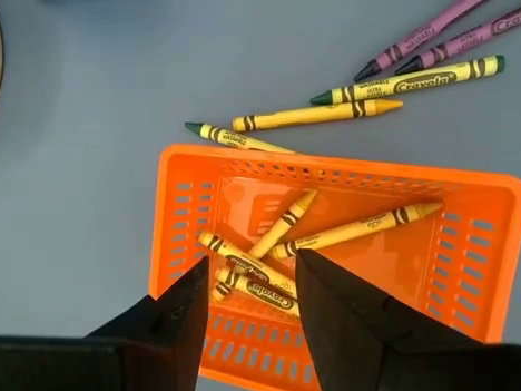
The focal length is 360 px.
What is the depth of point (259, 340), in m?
0.20
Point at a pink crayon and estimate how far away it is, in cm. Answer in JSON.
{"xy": [488, 29], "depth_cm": 17.4}
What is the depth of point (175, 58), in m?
0.23
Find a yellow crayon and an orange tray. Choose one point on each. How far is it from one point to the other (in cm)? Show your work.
Yellow crayon: pixel (401, 216), depth: about 18.9 cm
Orange tray: pixel (438, 261), depth: about 18.8 cm
Gap across the image: about 3.0 cm
Depth gap = 18.9 - 18.8 = 0.1 cm
Total distance = sqrt(gap across the image^2 + depth gap^2) = sqrt(3.0^2 + 0.1^2) = 3.0 cm
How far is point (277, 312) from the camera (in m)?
0.22
